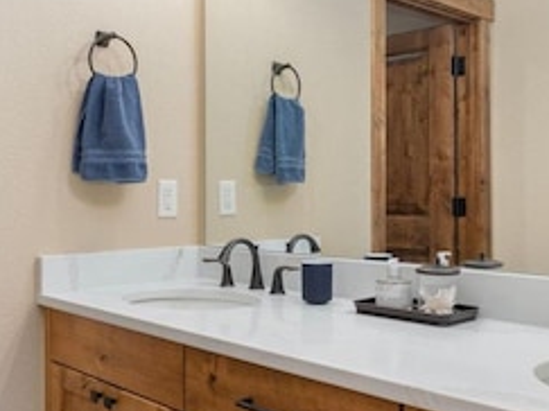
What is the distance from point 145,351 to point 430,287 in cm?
64

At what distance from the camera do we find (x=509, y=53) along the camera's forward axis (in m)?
1.54

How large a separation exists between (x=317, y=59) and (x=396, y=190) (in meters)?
0.50

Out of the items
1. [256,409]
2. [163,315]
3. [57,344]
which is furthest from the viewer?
[57,344]

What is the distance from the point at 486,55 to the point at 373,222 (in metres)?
0.50

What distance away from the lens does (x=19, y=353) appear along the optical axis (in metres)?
1.78

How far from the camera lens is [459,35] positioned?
1.64m

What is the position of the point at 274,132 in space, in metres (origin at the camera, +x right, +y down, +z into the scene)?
(0.00, -0.22, 2.10)

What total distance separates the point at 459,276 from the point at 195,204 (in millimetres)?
946

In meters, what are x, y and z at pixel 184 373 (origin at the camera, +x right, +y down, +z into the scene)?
(-0.18, 0.34, 1.36)

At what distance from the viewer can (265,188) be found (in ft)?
6.93

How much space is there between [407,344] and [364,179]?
0.69 meters

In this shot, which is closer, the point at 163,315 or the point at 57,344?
the point at 163,315

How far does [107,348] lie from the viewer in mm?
1576

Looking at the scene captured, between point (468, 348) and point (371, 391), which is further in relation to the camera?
point (468, 348)

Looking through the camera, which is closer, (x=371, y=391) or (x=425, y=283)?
(x=371, y=391)

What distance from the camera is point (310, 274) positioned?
173cm

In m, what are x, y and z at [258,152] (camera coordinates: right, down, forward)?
(-0.05, -0.16, 2.13)

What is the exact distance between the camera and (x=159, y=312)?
1.54m

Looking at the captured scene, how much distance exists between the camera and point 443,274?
152 centimetres

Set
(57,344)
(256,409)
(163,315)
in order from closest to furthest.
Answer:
(256,409)
(163,315)
(57,344)

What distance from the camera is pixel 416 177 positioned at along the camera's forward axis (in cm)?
172

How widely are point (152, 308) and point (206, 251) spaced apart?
535 mm
